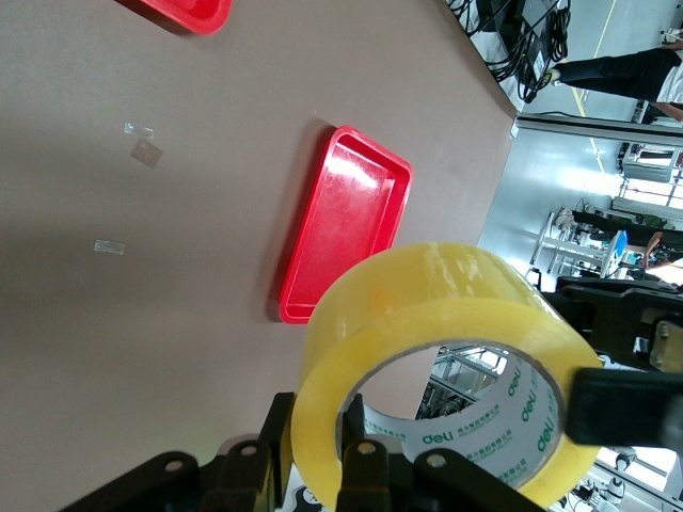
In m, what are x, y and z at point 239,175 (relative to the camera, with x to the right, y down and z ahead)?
(-0.144, -0.117, 0.566)

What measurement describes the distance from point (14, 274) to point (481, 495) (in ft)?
1.54

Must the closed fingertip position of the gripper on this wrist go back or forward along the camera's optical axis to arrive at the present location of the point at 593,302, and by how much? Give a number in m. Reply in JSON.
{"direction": "forward", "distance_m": 0.057}

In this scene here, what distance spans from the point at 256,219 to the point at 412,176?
377 mm

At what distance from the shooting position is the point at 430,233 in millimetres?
1064

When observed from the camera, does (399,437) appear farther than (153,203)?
No

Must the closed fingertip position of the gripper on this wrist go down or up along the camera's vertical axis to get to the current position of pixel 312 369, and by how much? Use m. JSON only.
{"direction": "up", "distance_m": 0.027}

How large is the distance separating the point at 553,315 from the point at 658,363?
104 mm

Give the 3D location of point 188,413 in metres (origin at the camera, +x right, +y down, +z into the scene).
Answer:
(-0.239, 0.234, 0.629)

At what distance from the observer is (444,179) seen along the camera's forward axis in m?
1.03

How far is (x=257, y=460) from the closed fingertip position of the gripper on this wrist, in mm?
52

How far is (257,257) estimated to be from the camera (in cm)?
63.7

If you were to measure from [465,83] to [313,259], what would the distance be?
0.58 metres

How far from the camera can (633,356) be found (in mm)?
200

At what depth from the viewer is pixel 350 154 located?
0.72 meters

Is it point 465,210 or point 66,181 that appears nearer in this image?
point 66,181

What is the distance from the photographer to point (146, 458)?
23.40 inches

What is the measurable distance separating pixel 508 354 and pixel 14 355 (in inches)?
18.95

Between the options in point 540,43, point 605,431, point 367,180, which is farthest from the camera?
point 540,43

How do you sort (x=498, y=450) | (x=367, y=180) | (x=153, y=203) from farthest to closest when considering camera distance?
(x=367, y=180), (x=153, y=203), (x=498, y=450)

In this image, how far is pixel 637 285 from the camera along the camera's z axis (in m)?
0.23

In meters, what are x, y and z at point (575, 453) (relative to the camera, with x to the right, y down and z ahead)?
(0.081, 0.068, 0.144)

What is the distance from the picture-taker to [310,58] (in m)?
0.59

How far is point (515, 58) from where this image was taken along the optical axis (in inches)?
42.88

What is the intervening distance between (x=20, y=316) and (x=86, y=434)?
0.19 meters

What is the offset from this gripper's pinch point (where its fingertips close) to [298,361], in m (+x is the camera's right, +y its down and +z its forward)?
(-0.080, 0.132, 0.637)

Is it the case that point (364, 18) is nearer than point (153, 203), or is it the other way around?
point (153, 203)
